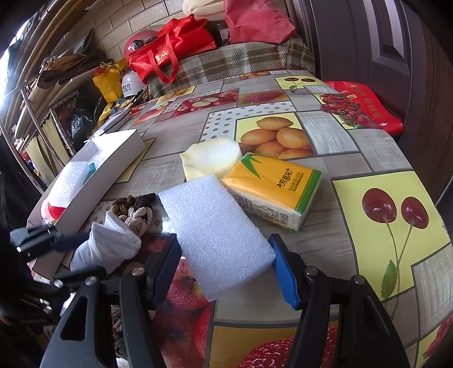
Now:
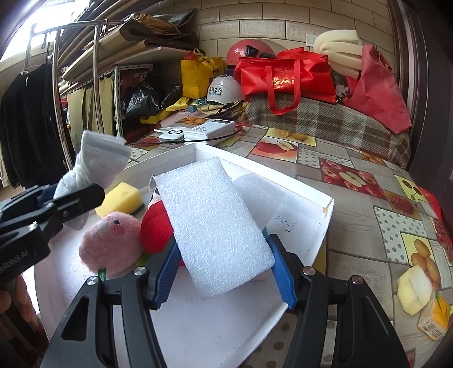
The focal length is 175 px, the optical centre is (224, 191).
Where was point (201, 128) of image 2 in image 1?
[104, 125]
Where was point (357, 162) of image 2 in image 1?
[229, 85]
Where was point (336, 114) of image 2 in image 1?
[216, 56]
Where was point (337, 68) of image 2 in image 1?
[212, 17]
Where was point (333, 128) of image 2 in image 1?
[219, 69]
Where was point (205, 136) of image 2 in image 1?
[103, 131]
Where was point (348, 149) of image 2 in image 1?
[227, 79]
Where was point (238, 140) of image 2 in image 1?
[131, 120]
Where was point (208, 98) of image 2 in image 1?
[125, 95]
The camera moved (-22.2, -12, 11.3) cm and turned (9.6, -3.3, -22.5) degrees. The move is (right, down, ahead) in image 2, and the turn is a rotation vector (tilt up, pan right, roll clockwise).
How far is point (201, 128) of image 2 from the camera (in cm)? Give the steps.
In image 1: (104, 125)
Lens distortion: too large to triangulate
Estimated depth: about 39.5 cm
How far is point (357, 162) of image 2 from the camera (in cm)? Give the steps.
In image 1: (229, 85)
Lens distortion: too large to triangulate
Estimated depth: about 36.9 cm
